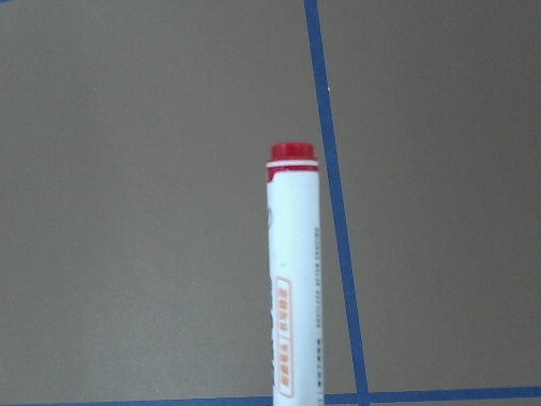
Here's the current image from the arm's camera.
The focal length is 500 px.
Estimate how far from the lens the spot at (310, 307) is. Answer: 0.128 metres
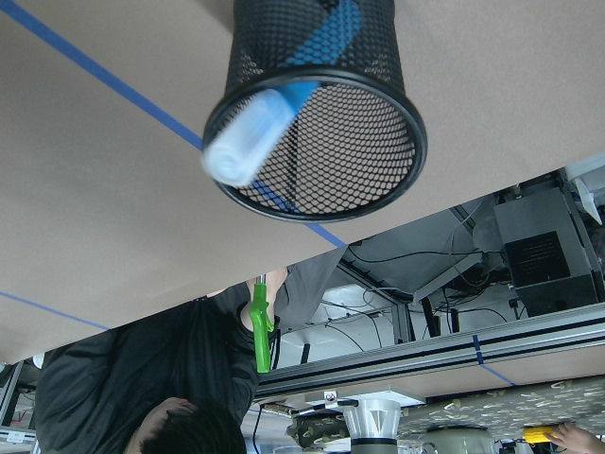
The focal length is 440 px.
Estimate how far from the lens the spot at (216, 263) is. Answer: 0.472 metres
